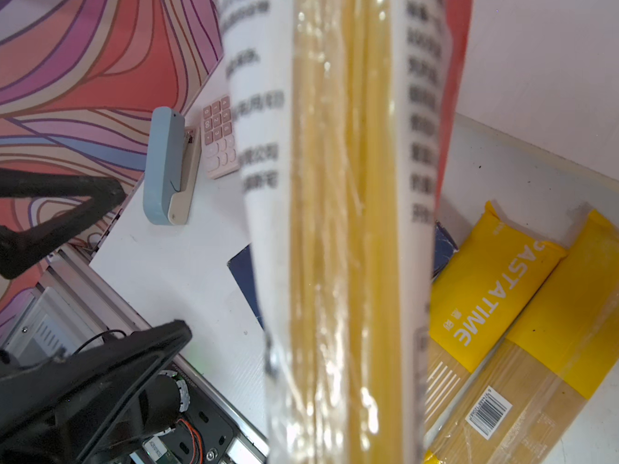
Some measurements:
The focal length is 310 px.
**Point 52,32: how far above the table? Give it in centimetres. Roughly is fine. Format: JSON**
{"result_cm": 15}

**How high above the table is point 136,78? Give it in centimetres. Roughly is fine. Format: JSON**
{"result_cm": 5}

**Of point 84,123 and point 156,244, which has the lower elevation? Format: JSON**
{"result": "point 156,244"}

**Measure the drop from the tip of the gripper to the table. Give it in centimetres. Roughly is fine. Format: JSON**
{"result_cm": 27}

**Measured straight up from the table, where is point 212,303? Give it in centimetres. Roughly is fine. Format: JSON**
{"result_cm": 0}

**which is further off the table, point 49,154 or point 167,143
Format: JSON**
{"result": "point 49,154"}

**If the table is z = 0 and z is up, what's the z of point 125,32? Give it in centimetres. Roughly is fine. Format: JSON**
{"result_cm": 9}

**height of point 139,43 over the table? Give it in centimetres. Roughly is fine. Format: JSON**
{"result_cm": 7}

